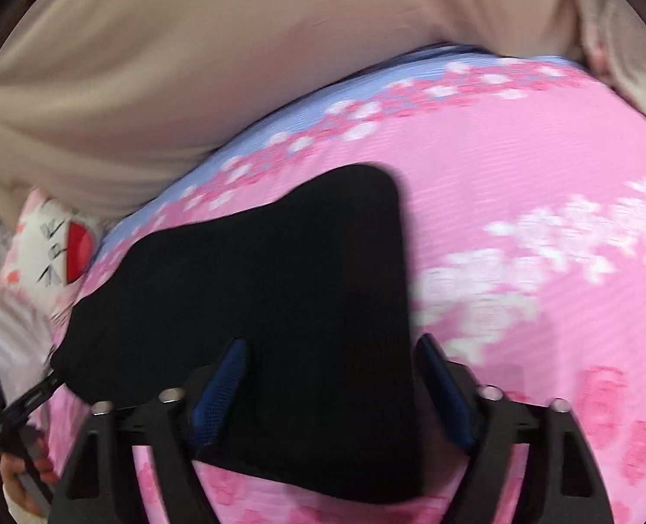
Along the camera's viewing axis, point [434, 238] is 5.8 inches out.
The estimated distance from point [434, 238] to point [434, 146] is 4.1 inches.
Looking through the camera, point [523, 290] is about 4.1 inches away.
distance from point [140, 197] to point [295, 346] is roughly 24.4 inches
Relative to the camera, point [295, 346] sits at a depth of 4.6 inches.
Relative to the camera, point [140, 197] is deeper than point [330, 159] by 10.7 inches.
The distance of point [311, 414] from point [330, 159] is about 8.8 inches.
